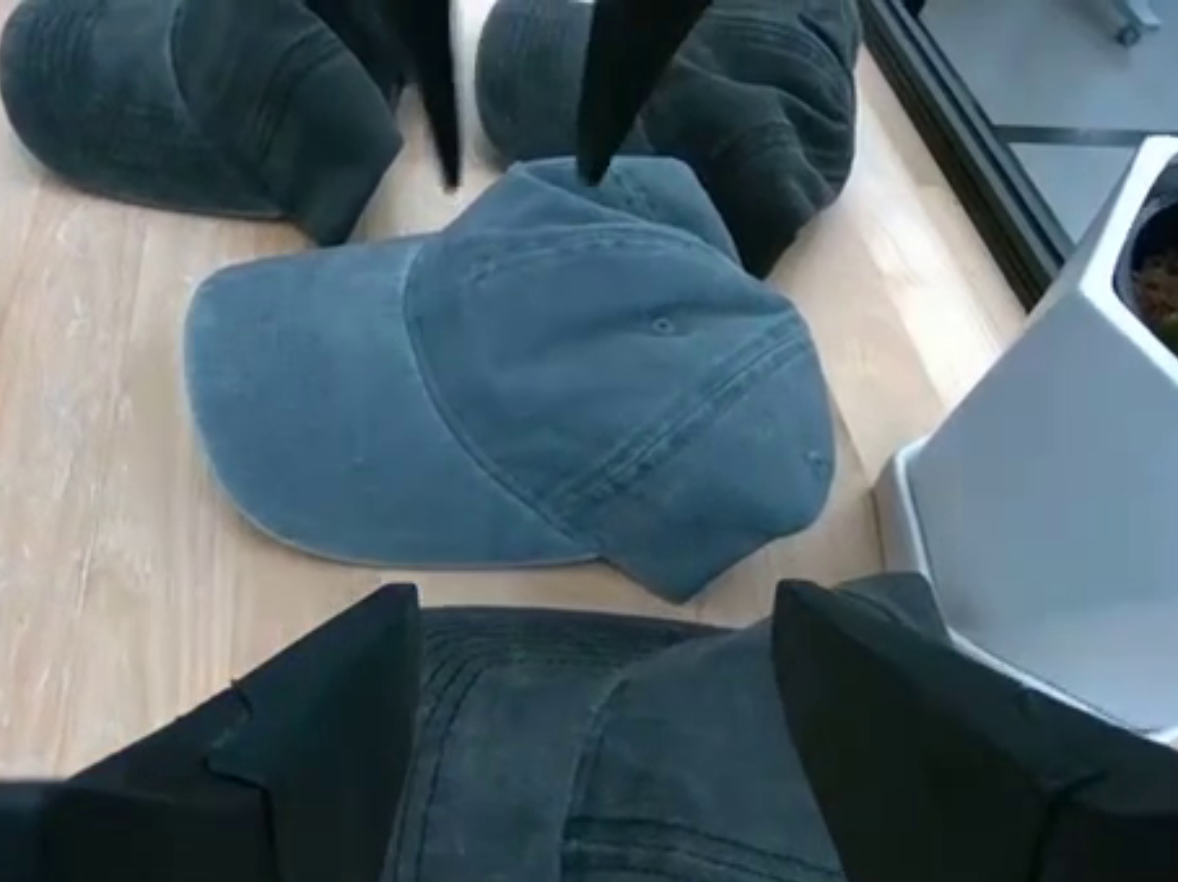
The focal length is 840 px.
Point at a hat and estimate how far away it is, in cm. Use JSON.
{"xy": [509, 390], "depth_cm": 25.6}
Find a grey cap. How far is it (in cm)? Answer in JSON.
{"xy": [203, 105], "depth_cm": 34.5}
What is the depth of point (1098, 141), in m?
2.033
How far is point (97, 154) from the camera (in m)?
0.354
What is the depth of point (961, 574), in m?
0.261
